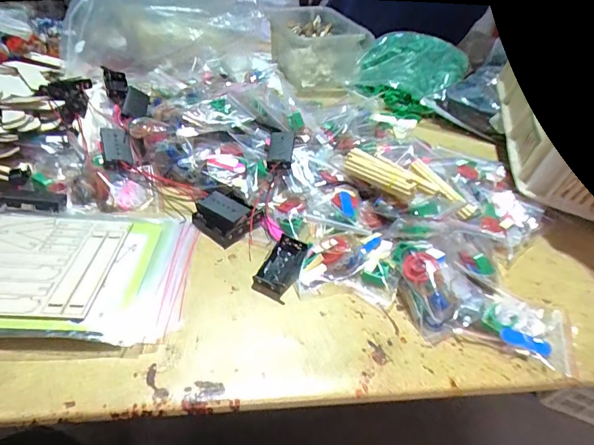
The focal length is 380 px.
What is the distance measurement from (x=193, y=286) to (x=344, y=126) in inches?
13.55

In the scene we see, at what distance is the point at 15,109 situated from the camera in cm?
52.5

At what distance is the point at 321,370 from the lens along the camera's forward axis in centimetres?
31.4

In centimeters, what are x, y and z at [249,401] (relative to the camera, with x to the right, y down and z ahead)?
(-3.6, 13.7, 29.1)

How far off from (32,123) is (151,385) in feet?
1.369

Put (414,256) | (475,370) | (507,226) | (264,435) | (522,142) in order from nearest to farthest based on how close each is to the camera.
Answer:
(475,370)
(414,256)
(507,226)
(522,142)
(264,435)

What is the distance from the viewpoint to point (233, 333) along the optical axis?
0.336 m

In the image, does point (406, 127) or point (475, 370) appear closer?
point (475, 370)

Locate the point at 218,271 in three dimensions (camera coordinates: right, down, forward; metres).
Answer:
(-0.081, 0.051, 0.392)

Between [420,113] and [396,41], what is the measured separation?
23.3cm

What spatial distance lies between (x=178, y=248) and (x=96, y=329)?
0.113 m

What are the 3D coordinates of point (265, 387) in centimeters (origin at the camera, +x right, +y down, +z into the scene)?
(-2.5, 13.0, 30.1)

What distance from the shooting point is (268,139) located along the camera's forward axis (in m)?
0.531

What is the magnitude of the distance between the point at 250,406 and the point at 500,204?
0.403 metres

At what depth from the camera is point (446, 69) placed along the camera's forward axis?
0.841m

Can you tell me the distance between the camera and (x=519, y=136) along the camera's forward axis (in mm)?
585

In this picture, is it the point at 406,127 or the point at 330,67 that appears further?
the point at 330,67

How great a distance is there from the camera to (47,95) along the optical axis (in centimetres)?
54.7

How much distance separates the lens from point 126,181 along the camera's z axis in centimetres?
46.1

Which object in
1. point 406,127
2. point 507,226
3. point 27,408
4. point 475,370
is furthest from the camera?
point 406,127

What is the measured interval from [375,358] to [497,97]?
2.063ft

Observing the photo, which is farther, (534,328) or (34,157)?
(34,157)

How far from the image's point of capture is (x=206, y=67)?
725 millimetres
